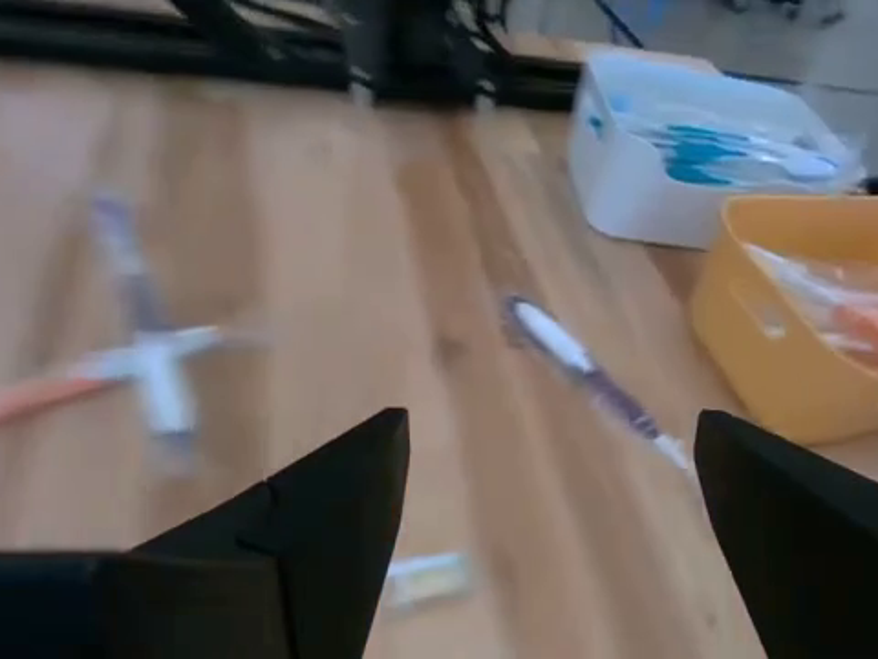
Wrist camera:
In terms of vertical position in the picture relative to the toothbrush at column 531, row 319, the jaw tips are further down.
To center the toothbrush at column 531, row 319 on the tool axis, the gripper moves 0.7 cm right and 6.1 cm down.
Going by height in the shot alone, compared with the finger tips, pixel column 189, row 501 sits lower.
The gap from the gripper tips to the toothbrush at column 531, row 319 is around 24.7 cm.
